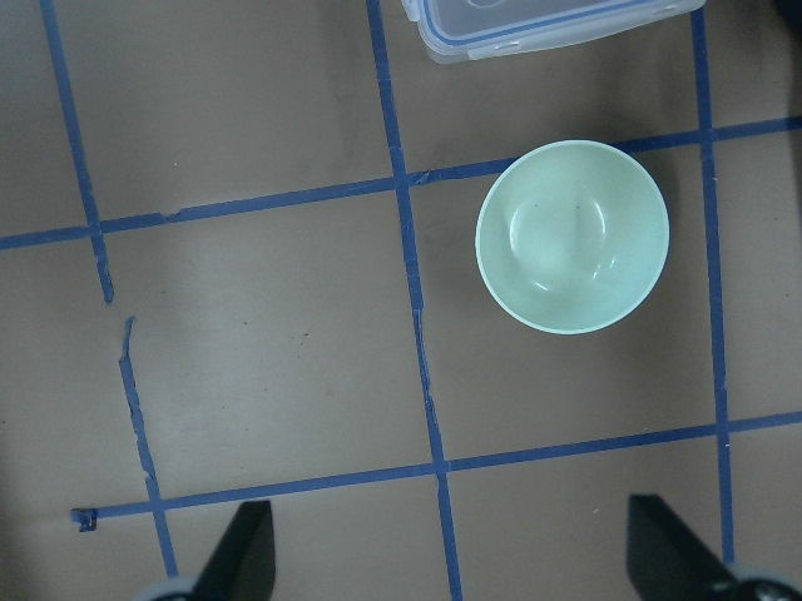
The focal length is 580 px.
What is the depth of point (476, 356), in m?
0.48
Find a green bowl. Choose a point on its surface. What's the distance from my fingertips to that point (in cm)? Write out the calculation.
Where the fingertips would meet: pixel (446, 510), depth ≈ 16.0 cm
Green bowl: pixel (572, 228), depth ≈ 45.7 cm
Ahead = object depth − fingertip depth = 45.7 − 16.0 = 29.7 cm
Right of the fingertips ≈ 12.0 cm
Down from the fingertips ≈ -11.4 cm
Distance = √(ahead² + right² + down²) = √(29.7² + 12.0² + (-11.4)²) = 34.0 cm
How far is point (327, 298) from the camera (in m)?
0.47
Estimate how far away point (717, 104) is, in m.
0.45
